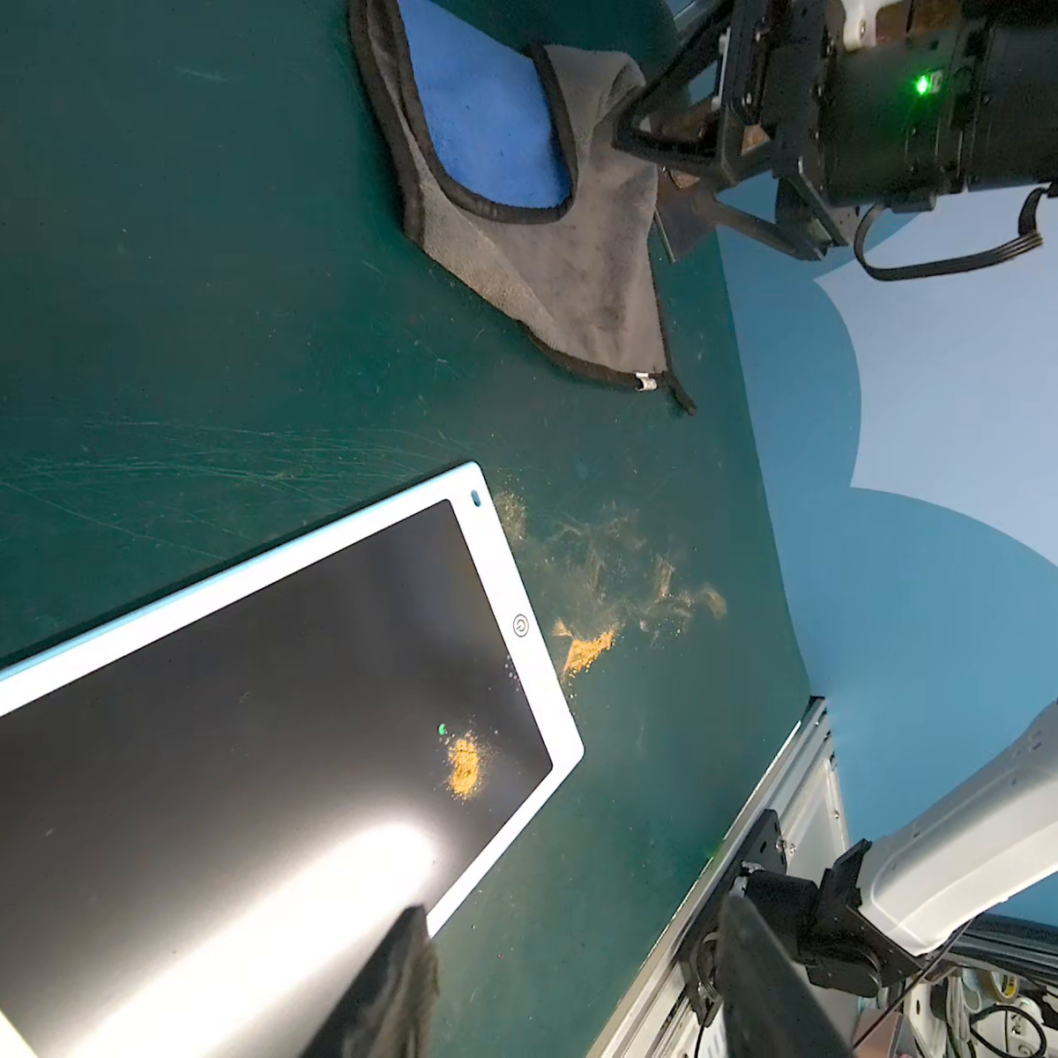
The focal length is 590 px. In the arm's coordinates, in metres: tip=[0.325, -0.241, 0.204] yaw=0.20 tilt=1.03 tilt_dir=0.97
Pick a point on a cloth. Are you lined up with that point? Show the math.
Cloth: at (555, 262)
Spot straight below the gripper: (180, 776)
Offset right in the image ≈ 0.191 m
Offset up in the image ≈ 0.289 m
Image right, in the arm's axes = (cos(yaw), sin(yaw)) = (cos(0.20), sin(0.20)) = (0.980, 0.199)
Image up, in the arm's axes = (-sin(yaw), cos(yaw)) = (-0.199, 0.980)
Move = offset right * image right + offset up * image up = 0.191 * (0.980, 0.199) + 0.289 * (-0.199, 0.980) = (0.130, 0.321) m
Target = tip + move = (0.325, -0.241) + (0.130, 0.321) = (0.455, 0.080) m
Length of the move = sqrt(0.130^2 + 0.321^2) = 0.346 m
Lined up (within 0.02 m)? 0.346 >= 0.02, so no
